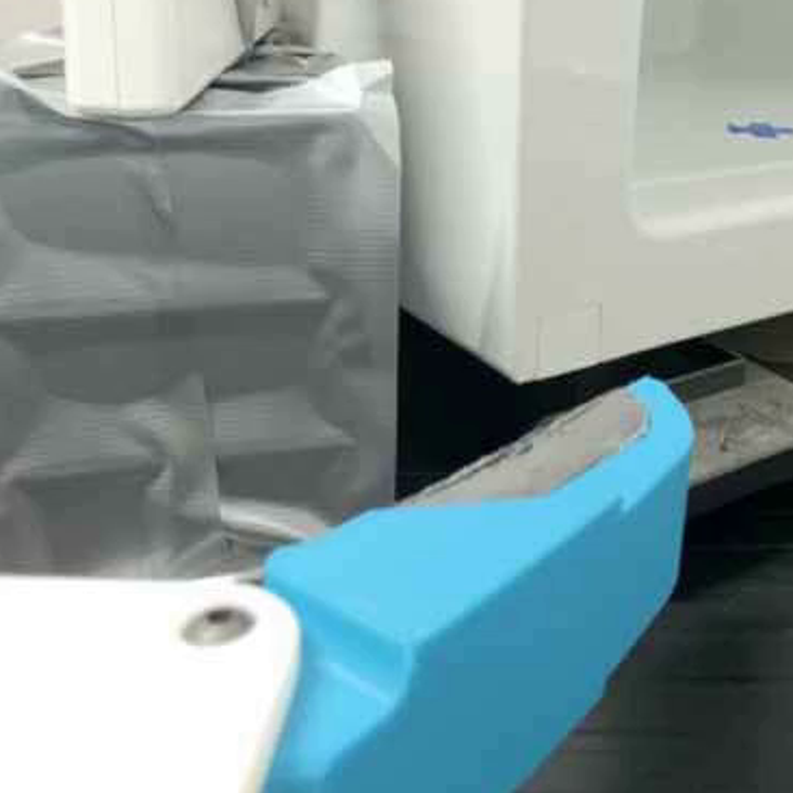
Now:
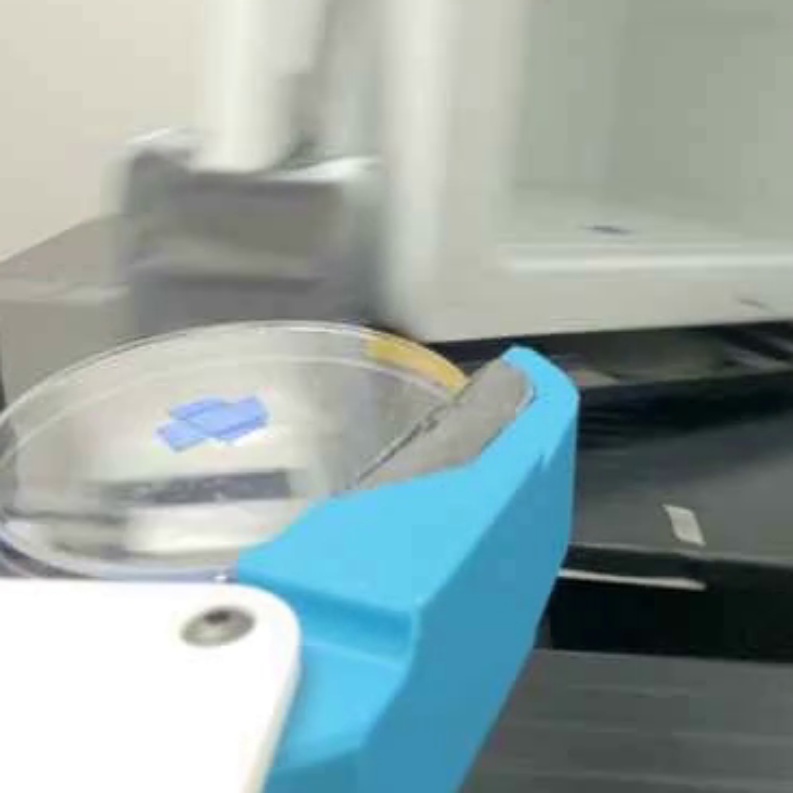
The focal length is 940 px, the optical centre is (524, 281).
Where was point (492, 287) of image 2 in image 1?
[627, 271]
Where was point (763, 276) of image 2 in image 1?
out of view
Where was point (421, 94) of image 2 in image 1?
out of view
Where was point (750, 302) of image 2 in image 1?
out of view
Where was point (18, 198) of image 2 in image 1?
out of view
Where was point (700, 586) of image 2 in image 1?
out of view
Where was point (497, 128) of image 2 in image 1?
out of view
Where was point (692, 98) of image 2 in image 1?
out of view
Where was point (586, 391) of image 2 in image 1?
out of view
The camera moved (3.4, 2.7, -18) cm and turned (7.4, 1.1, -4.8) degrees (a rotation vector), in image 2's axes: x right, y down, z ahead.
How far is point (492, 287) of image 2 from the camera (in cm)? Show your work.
Match in image 1: (627, 271)
Lens distortion: small
Without the rotation = (627, 271) rotated by (-7.4, -1.1, 4.8) degrees = (605, 401)
Disparity in y = 401 - 287 = 114 px
Pixels from centre = 401 - 281 = 120 px
Depth = (focal length * move down - pixels from centre * move ahead) / disparity = (940 * 2.7 - 120 * (-18)) / 114 = (2538 - (-2160)) / 114 = 4698 / 114 = 41.2 cm
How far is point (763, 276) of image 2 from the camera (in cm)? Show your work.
Match in image 1: out of view, so can't triangulate
Depth by eye ≈ 51.1 cm
